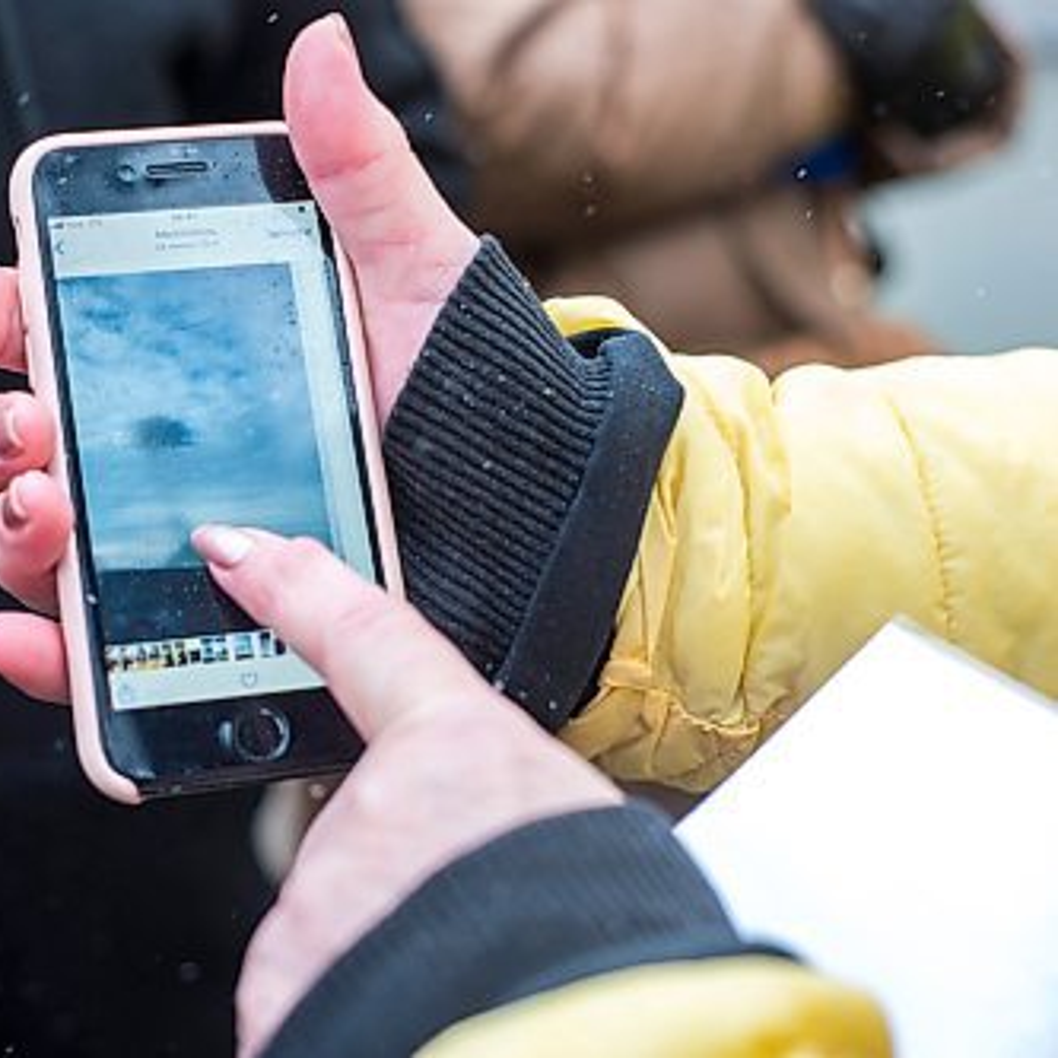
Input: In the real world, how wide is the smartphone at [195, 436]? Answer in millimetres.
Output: 66 millimetres
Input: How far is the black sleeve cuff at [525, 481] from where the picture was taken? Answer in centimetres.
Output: 82.0 centimetres
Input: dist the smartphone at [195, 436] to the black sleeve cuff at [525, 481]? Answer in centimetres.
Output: 7.0 centimetres
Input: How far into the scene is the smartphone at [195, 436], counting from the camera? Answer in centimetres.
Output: 81.3 centimetres
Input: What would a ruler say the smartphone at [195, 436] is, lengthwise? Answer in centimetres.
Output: 13.7 centimetres
